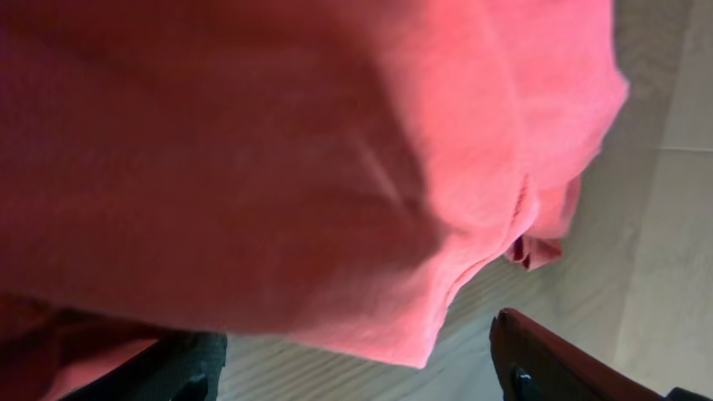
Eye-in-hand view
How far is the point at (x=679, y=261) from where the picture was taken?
57.1 centimetres.
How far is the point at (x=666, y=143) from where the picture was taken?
55.9 centimetres.
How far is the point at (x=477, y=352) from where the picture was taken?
23.0 centimetres.
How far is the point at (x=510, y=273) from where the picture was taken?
24.2 centimetres.
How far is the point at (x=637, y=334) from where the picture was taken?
62.2 centimetres.
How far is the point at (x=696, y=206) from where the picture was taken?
54.8 centimetres.
